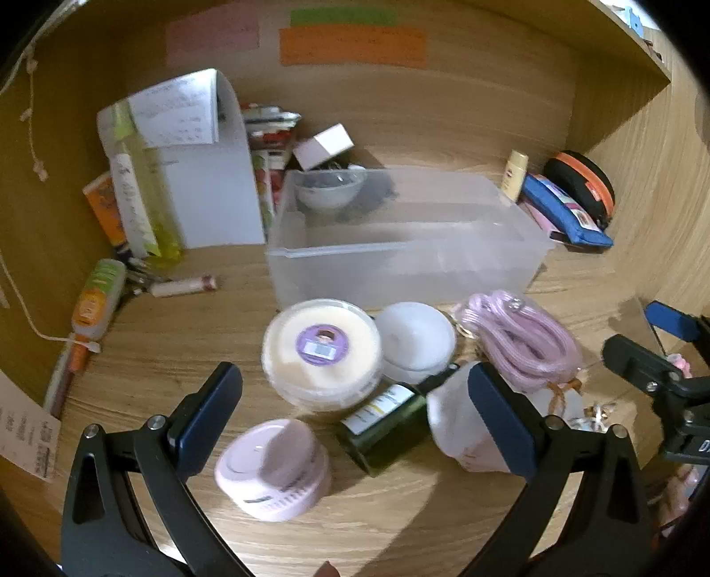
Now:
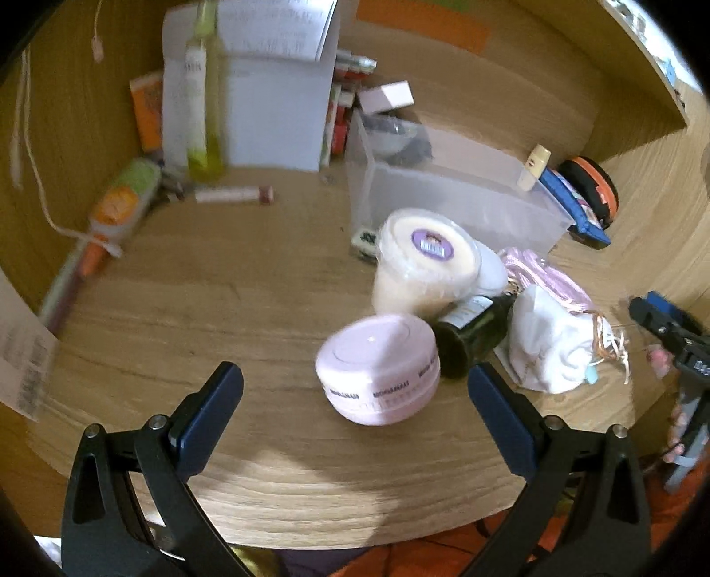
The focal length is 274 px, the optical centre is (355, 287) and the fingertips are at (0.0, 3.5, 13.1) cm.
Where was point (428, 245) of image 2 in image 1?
[315, 346]
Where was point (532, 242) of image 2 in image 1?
[509, 272]
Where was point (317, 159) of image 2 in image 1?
[260, 231]
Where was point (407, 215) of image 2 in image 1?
[299, 311]
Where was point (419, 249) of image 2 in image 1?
[302, 355]
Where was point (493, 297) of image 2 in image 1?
[423, 381]
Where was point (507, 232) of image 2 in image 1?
[471, 271]
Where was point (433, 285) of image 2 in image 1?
[308, 400]
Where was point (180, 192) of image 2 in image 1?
[142, 285]
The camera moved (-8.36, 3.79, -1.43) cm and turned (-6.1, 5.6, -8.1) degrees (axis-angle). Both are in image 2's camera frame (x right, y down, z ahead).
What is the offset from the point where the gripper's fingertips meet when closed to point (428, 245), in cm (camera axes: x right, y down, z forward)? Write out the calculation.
Same point in image 1: (315, 346)
Lens distortion: small
With the camera's turn undone = (315, 346) rotated by (6.1, -5.6, 8.1) degrees = (282, 309)
Disparity in x = 282 − 428 = -146 px
Pixels from centre = 282 − 355 = -73 px
Depth = (focal length × move right − pixels from centre × move ahead) ÷ disparity = (274 × (-8.36) − (-73) × (-1.43)) ÷ (-146) = (-2290.64 − 104.39) ÷ (-146) = -2395.03 ÷ (-146) = 16.4 cm
Right of the camera ≈ 4.5 cm
Down from the camera ≈ -2.6 cm
From the fingertips = (right, down, depth) − fingertips = (4.5, -2.6, 16.4) − (0.0, 3.5, 13.1) = (4.5, -6.1, 3.3) cm
Would the fingertips close on that exact spot? no
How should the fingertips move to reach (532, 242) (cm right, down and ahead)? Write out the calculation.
Same point in image 1: (509, 272)
Lens distortion: too large to triangulate
Depth ≈ 26.4 cm
Right of the camera ≈ 20.4 cm
Down from the camera ≈ -5.2 cm
From the fingertips = (right, down, depth) − fingertips = (20.4, -5.2, 26.4) − (0.0, 3.5, 13.1) = (20.4, -8.7, 13.3) cm
Would the fingertips close on that exact spot? no
